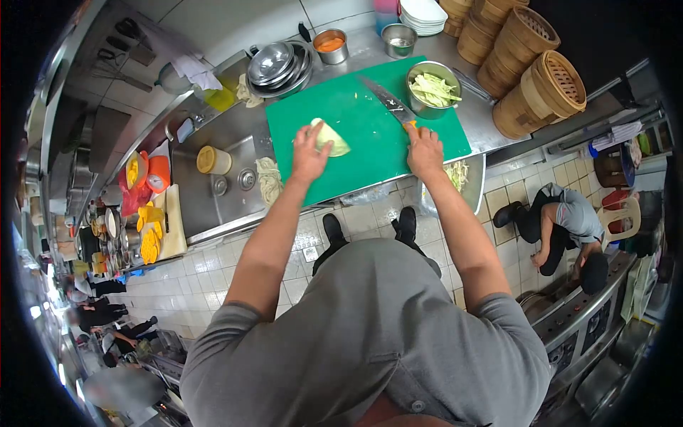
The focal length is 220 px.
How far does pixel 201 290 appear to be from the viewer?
1.80 m

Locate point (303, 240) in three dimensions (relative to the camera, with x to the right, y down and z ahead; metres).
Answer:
(-0.327, 0.243, 1.559)

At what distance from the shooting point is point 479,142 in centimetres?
59.5

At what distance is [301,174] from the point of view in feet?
1.73

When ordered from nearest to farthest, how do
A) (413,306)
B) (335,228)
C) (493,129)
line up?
(413,306) < (493,129) < (335,228)

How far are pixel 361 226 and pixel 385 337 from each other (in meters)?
1.30

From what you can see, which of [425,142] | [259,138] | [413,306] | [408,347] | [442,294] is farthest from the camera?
[259,138]

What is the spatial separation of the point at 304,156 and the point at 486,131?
588mm

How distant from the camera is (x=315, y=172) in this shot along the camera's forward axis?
535 millimetres

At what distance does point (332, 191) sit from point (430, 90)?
1.342 ft

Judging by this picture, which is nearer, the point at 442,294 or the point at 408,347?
the point at 408,347

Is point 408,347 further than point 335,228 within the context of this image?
No

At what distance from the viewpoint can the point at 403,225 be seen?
4.769 ft

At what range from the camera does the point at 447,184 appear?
46.3 cm

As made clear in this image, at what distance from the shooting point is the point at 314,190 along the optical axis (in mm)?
652

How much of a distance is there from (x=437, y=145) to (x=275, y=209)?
0.43 m

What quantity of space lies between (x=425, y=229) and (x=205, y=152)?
4.712 feet

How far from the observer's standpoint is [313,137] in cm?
53.8

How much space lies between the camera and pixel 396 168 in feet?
2.02

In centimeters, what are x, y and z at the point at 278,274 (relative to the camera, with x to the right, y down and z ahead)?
(-12.9, 12.4, 37.7)

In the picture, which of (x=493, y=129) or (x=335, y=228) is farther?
(x=335, y=228)

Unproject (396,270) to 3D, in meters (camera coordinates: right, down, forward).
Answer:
(0.078, 0.100, 0.334)

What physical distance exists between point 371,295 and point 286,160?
509 mm
